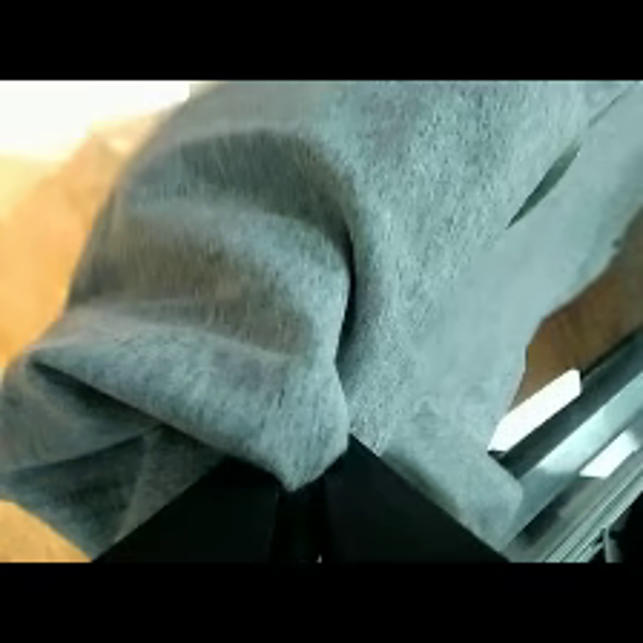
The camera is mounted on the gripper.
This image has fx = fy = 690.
In three-dimensional space, how far apart are the spot at pixel (18, 254) and the spot at pixel (33, 538)?
1) 0.237 meters
2) 0.138 meters
=> 2)
Give me the depth of the spot at pixel (33, 538).
1) 0.128 meters
2) 0.336 meters
3) 0.207 meters
=> 2)
What is the distance between the camera and the spot at pixel (526, 360)?
1) 0.611 meters
2) 0.284 meters
=> 1)
Where along the depth axis is the spot at pixel (21, 331), counting from the camera?
1) 0.525 meters
2) 0.337 meters
=> 2)
Is the spot at pixel (142, 101) in excess of 0.15 meters from the lens?
1) No
2) Yes
=> 2)
Camera-to-spot at pixel (55, 101) range?
1) 0.335 meters
2) 0.070 meters
3) 0.154 meters
=> 1)
How far off is the spot at pixel (18, 254) from whoever took this picture?
1) 0.045 meters
2) 0.088 meters
3) 0.330 meters
4) 0.170 meters
=> 3)
camera to the spot at pixel (53, 133) distance pls
1) 0.163 meters
2) 0.337 meters
3) 0.695 meters
4) 0.079 meters
=> 2)
